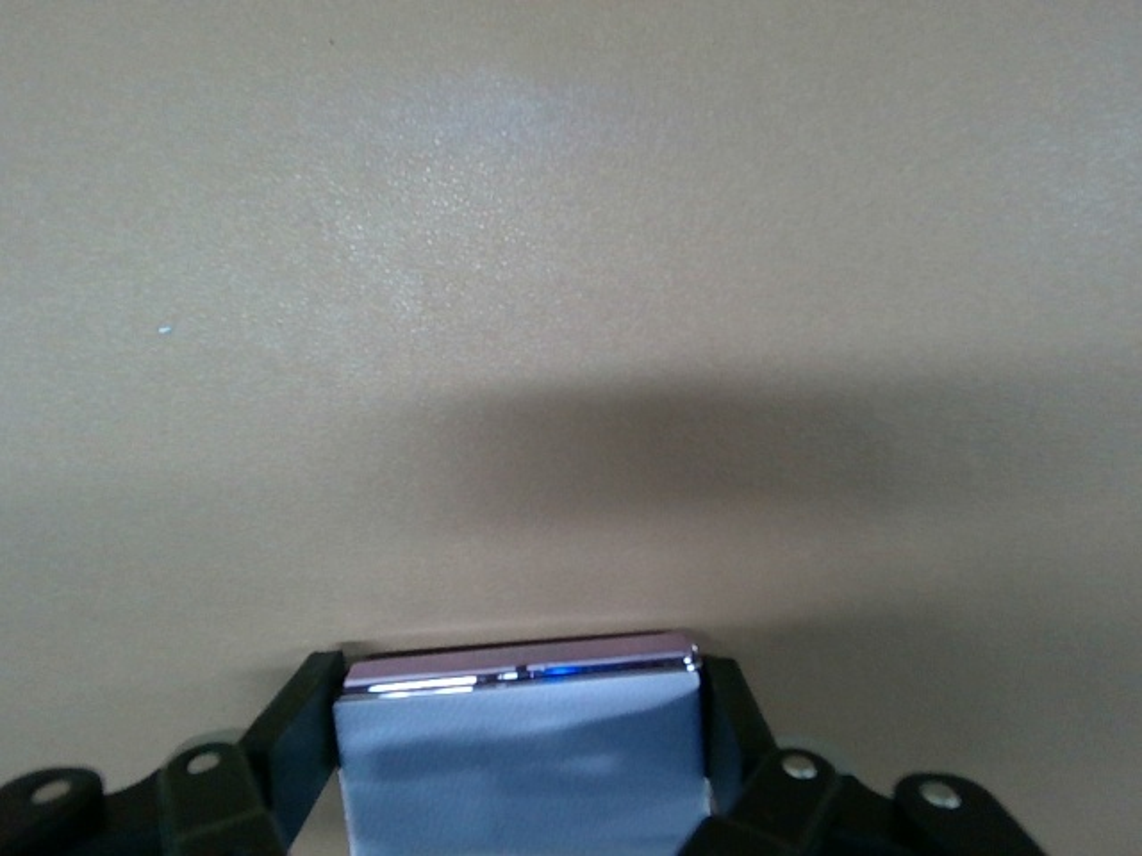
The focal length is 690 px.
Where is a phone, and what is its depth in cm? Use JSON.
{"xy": [532, 748], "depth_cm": 13.3}
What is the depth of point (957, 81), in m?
0.135
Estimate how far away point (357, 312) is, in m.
0.145
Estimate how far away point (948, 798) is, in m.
0.097
